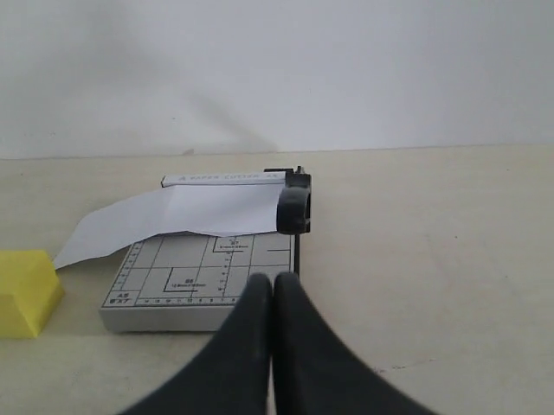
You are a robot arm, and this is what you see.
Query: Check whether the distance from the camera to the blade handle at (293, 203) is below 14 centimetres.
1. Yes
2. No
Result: 2. No
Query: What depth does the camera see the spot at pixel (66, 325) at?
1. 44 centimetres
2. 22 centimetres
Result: 1. 44 centimetres
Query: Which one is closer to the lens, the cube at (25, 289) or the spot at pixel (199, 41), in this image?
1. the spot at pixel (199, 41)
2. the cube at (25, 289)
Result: 2. the cube at (25, 289)
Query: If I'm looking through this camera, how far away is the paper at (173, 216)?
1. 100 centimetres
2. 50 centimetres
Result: 2. 50 centimetres
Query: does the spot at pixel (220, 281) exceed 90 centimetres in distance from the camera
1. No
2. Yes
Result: 1. No
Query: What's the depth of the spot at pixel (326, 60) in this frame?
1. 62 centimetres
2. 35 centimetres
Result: 1. 62 centimetres
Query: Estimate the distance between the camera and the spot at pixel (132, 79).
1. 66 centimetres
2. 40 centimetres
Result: 1. 66 centimetres
